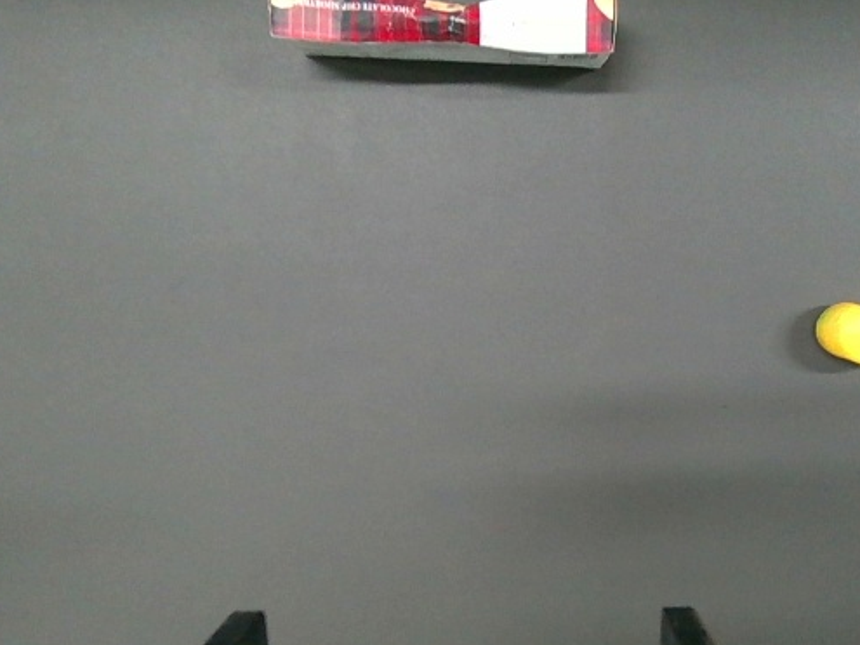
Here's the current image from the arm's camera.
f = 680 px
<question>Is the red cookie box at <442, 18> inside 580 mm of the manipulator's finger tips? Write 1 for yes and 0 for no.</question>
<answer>1</answer>
